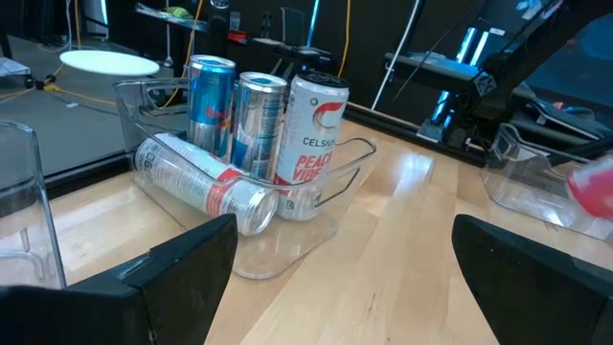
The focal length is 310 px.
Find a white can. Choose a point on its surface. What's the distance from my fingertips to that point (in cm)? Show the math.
Where the fingertips would meet: at (338, 229), depth ≈ 11.0 cm
White can: at (241, 197), depth ≈ 29.2 cm
Ahead = object depth − fingertip depth = 29.2 − 11.0 = 18.2 cm
Right of the fingertips ≈ -7.4 cm
Down from the fingertips ≈ 0.2 cm
Distance = √(ahead² + right² + down²) = √(18.2² + (-7.4)² + 0.2²) = 19.6 cm
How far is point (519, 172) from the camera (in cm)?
52.9
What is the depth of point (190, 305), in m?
0.076
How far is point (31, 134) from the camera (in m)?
0.201
